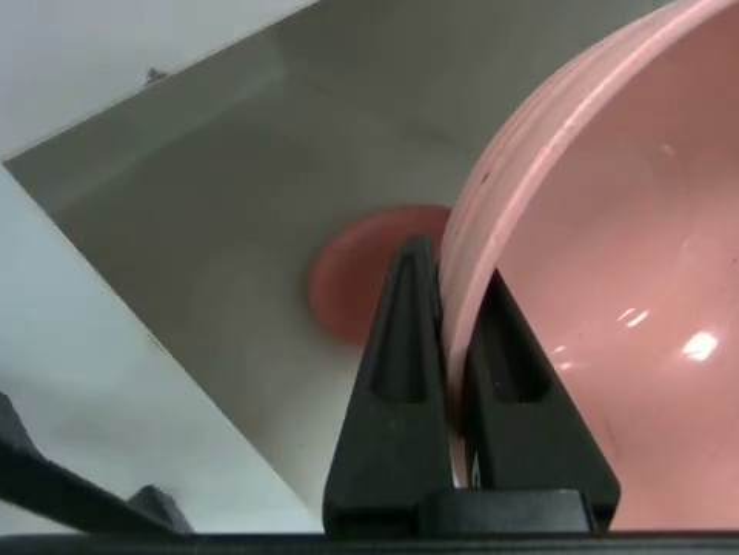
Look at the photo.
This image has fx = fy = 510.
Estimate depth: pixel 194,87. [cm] 64.9cm
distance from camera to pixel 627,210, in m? 0.146m
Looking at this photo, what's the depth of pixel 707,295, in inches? 6.1in
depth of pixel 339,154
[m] 0.603m
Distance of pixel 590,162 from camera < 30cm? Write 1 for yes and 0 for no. 1
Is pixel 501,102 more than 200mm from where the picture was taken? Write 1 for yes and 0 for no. 1
